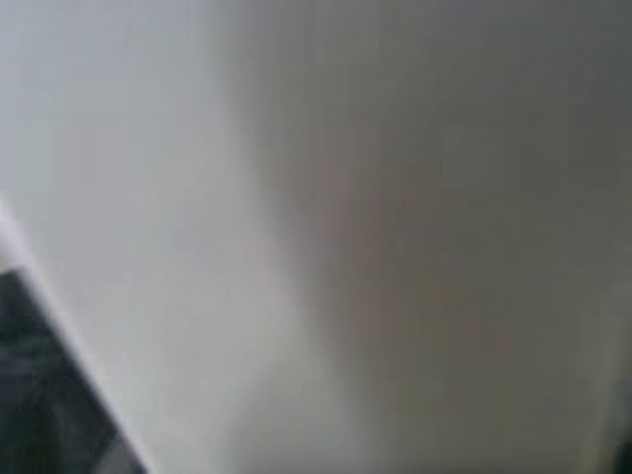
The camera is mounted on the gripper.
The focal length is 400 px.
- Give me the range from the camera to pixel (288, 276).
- Close to 0.096 m.
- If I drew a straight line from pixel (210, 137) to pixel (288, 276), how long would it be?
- Close to 0.059 m.
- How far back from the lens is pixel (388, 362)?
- About 0.103 m from the camera.
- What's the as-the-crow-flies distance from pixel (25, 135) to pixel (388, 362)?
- Best guess: 0.112 m.
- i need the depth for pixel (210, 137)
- Approximately 0.129 m.
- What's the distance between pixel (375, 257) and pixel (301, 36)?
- Just about 0.049 m.
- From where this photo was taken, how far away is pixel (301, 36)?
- About 0.078 m from the camera.
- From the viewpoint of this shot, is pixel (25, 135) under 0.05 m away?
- No
